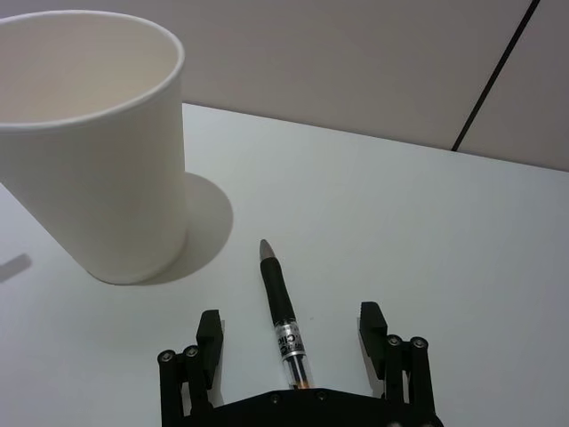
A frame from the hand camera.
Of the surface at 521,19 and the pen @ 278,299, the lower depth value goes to the pen @ 278,299.
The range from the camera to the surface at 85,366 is 6.8 inches.
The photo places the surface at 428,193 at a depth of 10.7 inches.
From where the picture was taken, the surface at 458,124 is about 11.5 inches away.
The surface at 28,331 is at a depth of 7.2 inches.
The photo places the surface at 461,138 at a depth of 11.8 inches.
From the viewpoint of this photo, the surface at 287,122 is 12.5 inches away.
